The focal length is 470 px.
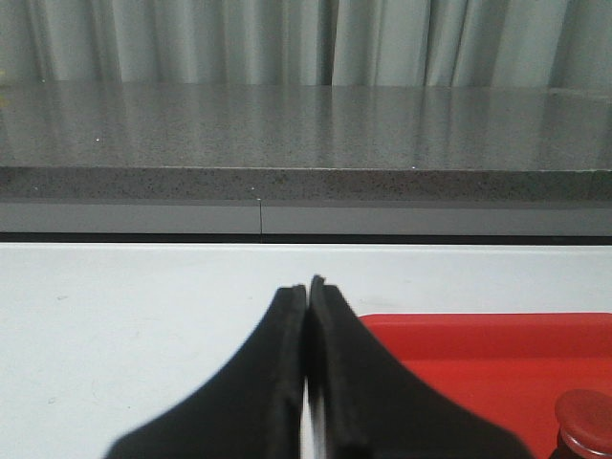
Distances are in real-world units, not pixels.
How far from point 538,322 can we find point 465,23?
862 mm

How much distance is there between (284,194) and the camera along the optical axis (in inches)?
21.23

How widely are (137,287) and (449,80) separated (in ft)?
2.959

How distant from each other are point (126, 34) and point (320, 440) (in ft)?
3.638

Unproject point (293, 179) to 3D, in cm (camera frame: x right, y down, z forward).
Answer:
(-1.6, -3.3, 53.0)

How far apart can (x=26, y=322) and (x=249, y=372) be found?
0.422 meters

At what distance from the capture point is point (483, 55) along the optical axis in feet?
3.636

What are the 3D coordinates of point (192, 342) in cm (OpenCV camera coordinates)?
(-9.6, 11.4, 39.8)

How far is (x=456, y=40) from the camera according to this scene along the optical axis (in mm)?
1078

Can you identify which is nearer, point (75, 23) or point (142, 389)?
point (142, 389)

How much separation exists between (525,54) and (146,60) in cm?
87.5

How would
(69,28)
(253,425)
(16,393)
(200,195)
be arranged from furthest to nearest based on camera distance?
(69,28), (200,195), (16,393), (253,425)

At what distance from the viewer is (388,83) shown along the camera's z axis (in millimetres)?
1105

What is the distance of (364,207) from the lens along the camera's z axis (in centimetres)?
55.2

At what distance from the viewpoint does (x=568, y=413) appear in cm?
23.5

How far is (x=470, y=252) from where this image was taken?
21.71 inches

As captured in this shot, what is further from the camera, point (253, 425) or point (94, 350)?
point (94, 350)

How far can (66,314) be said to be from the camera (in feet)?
1.418

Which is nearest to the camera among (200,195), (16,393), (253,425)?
(253,425)

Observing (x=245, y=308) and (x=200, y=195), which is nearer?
(x=245, y=308)

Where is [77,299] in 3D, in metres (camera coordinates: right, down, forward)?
(-0.219, 0.088, 0.453)

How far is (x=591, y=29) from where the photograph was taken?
3.592 feet

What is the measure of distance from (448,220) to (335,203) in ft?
0.455
